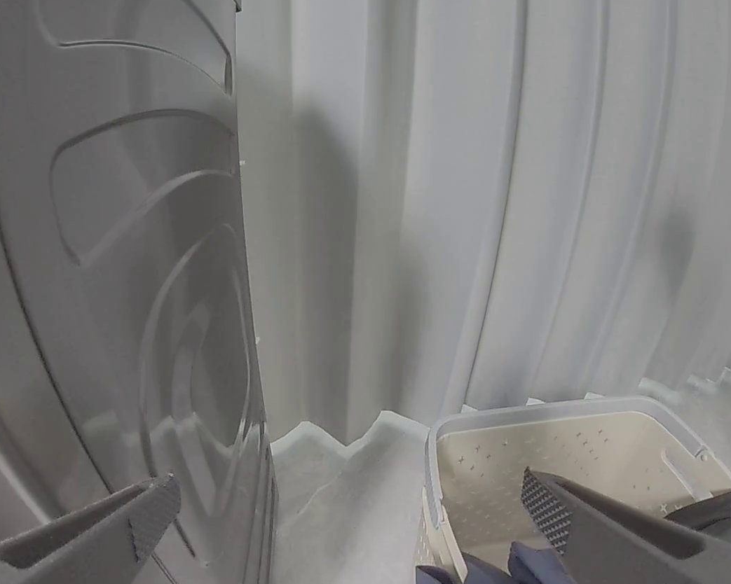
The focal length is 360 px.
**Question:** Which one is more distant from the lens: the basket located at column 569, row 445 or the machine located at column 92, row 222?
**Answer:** basket

